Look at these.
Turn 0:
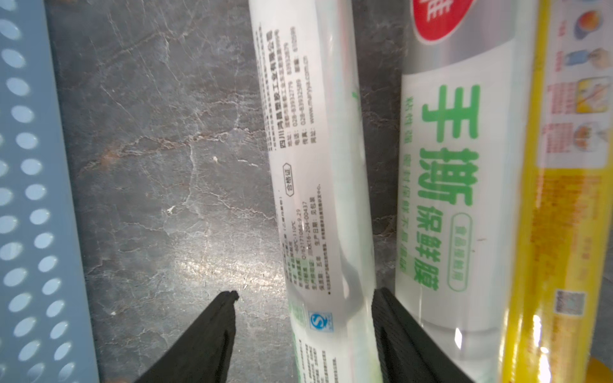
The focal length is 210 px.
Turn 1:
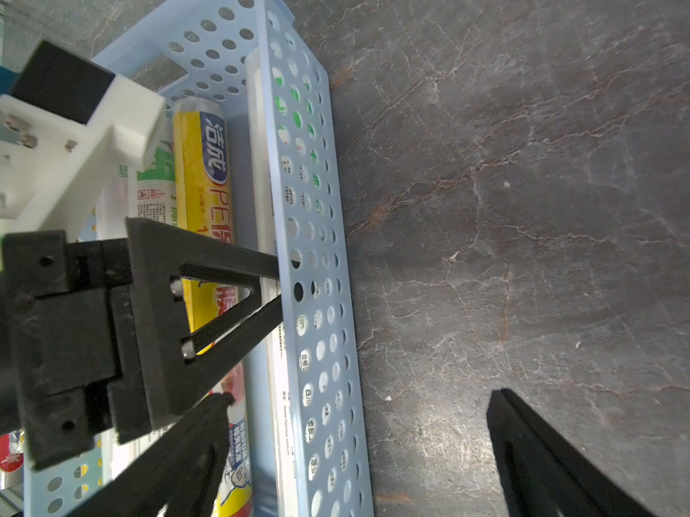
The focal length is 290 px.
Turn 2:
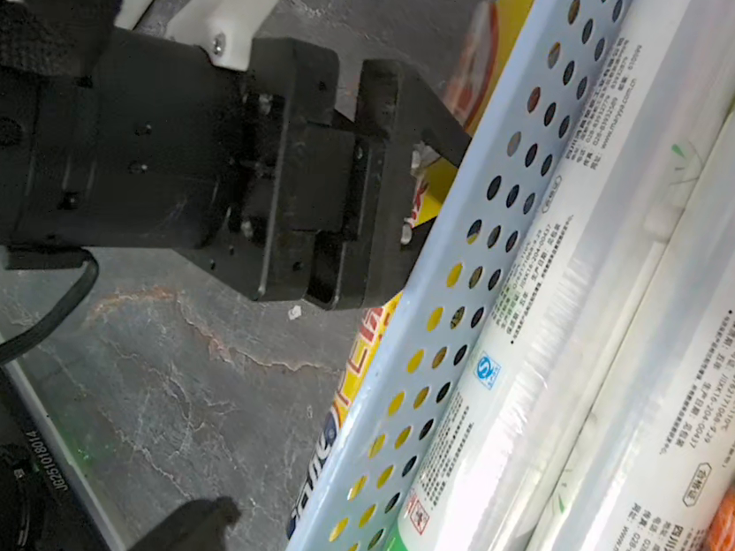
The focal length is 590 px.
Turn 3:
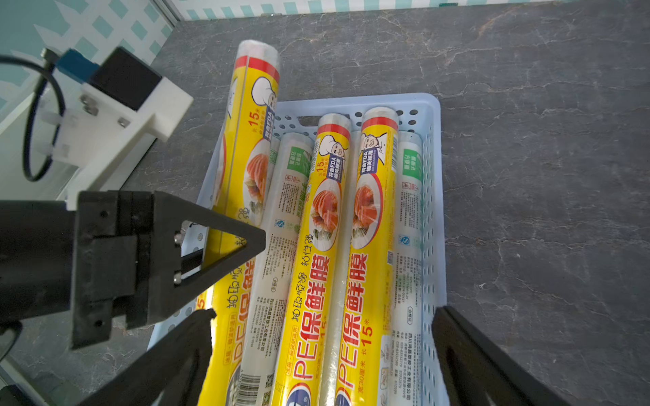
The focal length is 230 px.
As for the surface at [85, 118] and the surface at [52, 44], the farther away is the surface at [52, 44].
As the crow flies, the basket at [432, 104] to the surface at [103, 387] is 278 mm.
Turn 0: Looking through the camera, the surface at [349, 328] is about 99 mm away.
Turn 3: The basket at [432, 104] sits 232 mm from the camera.
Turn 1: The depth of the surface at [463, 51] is 173 mm.
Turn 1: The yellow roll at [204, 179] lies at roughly 224 mm from the camera.
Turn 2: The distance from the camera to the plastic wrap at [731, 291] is 161 mm.
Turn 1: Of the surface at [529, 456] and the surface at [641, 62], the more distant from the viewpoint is the surface at [641, 62].
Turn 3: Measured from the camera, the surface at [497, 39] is 337 mm away.
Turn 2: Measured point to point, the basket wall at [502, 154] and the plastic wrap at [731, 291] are 81 mm apart.
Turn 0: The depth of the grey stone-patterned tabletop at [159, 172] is 149 mm.
